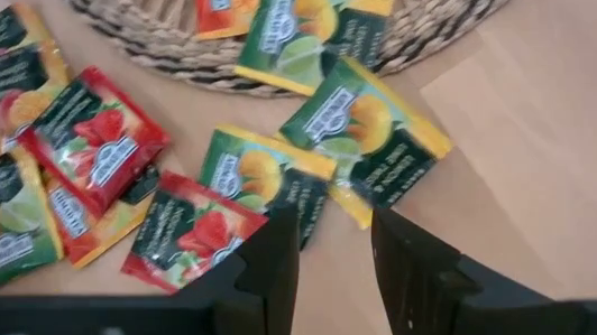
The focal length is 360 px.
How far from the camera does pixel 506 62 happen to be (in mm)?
201

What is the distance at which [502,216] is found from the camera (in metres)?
0.191

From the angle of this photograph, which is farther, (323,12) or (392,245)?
(323,12)

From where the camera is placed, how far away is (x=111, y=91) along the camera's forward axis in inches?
8.84

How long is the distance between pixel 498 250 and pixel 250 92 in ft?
0.537

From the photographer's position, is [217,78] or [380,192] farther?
[217,78]

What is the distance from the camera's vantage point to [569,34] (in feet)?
0.647

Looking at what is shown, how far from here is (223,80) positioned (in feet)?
0.729

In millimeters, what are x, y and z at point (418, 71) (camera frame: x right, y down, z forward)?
(69, -55, 208)

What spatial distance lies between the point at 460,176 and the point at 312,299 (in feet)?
0.347

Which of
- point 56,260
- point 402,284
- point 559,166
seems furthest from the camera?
point 56,260

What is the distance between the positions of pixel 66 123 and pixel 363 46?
18.5 centimetres

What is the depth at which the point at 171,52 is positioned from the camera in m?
0.228

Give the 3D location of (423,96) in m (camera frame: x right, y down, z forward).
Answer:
(0.071, -0.040, 0.205)

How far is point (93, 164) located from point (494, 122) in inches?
9.13

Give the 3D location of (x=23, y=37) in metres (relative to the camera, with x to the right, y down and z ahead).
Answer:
(-0.183, -0.086, 0.242)

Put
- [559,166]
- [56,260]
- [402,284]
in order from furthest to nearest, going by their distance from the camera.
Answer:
[56,260] > [559,166] > [402,284]

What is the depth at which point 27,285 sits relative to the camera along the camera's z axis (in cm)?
22.7

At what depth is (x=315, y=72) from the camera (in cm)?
21.0

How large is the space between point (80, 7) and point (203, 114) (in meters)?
0.118

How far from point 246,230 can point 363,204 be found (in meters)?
0.067

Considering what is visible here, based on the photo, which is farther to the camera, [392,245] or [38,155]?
[38,155]

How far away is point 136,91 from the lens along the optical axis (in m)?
0.232
